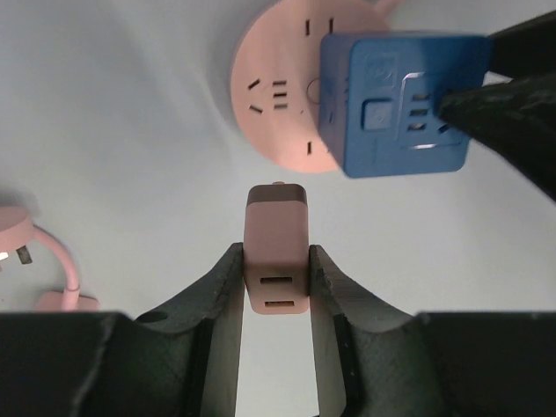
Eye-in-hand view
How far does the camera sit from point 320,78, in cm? 19.1cm or so.
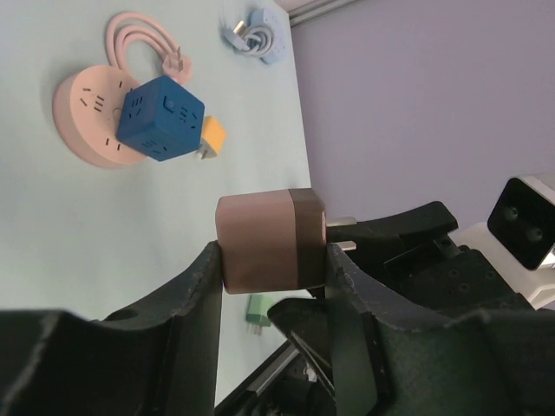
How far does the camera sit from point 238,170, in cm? 56.3cm or so.
